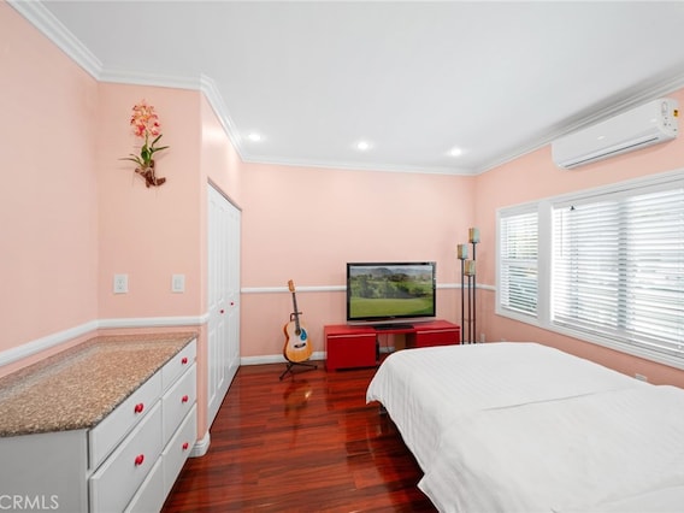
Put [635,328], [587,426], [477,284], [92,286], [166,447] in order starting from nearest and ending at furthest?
1. [587,426]
2. [166,447]
3. [92,286]
4. [635,328]
5. [477,284]

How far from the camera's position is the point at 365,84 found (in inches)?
80.2

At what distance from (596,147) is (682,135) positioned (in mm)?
470

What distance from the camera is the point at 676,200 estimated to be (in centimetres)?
195

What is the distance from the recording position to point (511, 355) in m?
2.11

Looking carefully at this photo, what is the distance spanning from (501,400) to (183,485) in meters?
1.96

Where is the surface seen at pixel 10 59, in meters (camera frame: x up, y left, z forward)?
(0.91, 1.53, 1.28)

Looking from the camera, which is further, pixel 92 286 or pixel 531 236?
pixel 531 236

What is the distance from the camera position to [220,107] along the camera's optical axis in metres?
2.33

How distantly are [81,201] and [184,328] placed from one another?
999 mm

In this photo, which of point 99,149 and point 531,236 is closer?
point 99,149

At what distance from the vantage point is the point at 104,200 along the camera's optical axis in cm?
182

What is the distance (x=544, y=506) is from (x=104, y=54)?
3.10 m

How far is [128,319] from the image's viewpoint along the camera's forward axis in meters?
1.86

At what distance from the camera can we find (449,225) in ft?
13.3

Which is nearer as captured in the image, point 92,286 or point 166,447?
point 166,447

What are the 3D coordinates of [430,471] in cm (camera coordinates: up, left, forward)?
(-102, -42, 128)

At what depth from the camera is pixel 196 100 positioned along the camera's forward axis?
6.41 ft

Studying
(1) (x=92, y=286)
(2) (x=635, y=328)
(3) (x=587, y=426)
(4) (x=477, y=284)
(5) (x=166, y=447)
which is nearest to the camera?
(3) (x=587, y=426)

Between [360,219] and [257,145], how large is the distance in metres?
1.61

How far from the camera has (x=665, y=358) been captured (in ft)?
6.53

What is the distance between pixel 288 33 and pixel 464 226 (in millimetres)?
3427

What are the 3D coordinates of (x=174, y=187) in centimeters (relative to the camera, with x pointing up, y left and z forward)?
(48, 116, 191)
